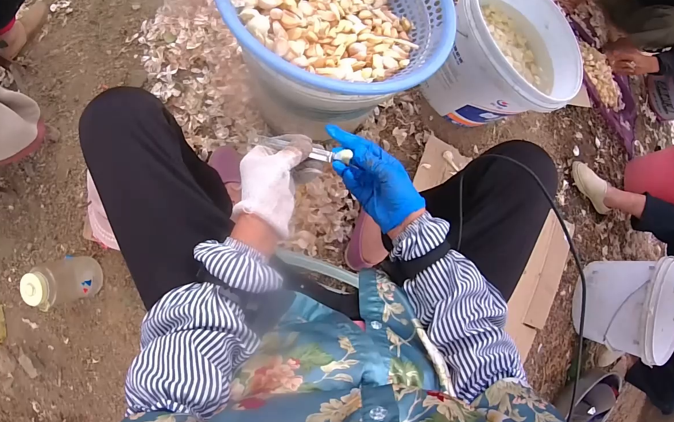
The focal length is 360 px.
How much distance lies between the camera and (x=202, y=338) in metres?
0.317

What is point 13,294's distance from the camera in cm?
63.5

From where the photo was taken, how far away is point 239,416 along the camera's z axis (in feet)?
0.737

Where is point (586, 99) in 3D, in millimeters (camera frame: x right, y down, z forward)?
(949, -430, 1034)

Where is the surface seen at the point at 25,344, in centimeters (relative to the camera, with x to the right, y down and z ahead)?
(-84.3, 35.5, 63.4)

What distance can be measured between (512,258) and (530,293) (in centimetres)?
59.0

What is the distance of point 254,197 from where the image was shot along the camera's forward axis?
0.372m

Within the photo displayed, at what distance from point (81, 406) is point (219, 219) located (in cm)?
76.7

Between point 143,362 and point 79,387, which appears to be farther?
point 79,387

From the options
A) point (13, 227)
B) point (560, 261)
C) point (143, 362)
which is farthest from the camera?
point (560, 261)

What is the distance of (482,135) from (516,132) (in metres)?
0.155

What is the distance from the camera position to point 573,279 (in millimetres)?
994

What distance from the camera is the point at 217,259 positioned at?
34.9 cm

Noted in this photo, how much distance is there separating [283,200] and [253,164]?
5.6cm

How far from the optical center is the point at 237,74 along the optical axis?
30.44 inches

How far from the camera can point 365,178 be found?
460mm

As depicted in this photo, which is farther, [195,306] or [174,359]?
[195,306]

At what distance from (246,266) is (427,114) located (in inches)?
27.20

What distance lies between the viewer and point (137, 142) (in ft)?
1.151

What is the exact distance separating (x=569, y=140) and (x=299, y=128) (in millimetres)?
970

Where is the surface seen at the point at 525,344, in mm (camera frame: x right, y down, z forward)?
(604, 389, 931)

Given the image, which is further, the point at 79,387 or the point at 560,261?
the point at 560,261

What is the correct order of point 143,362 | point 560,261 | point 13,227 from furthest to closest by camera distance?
point 560,261, point 13,227, point 143,362
